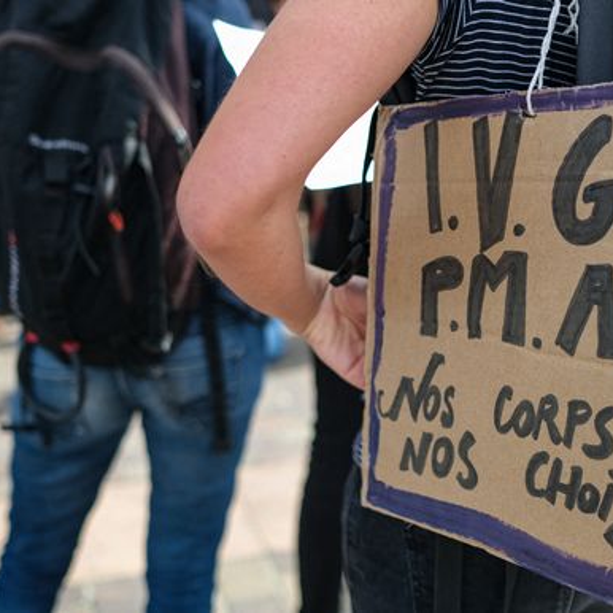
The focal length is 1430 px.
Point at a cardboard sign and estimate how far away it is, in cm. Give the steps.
Pixel: (534, 327)
Edges: (539, 94), (539, 570)
Size in pixels = 570 - 94 = 476 px
True size ≈ 39.0 cm
Depth = focal length · true size / size in pixels = 1430 · 39.0 / 476 = 117.2 cm
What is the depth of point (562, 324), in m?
1.154
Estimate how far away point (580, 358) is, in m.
1.146
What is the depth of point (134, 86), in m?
1.634
